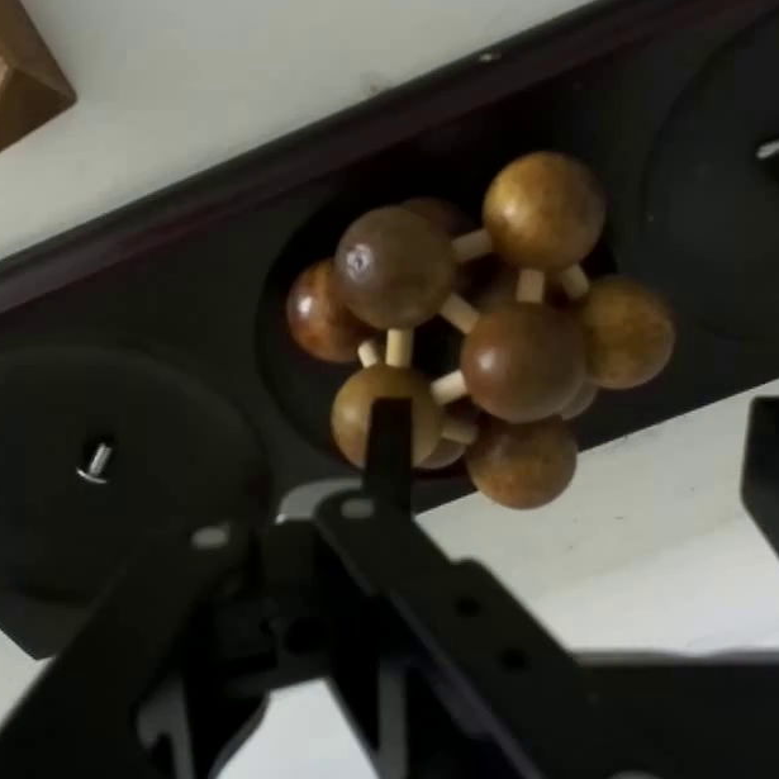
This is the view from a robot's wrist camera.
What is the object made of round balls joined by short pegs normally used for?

It looks like a wooden puzzle or toy, normally used for play or decoration.

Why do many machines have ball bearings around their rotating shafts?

Ball bearings reduce friction so the shaft can turn smoothly with less wear.

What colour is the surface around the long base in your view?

White or off-white.

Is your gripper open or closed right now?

My gripper is open, with its jaws spread wide apart.

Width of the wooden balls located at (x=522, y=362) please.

1.0 inches, roughly.

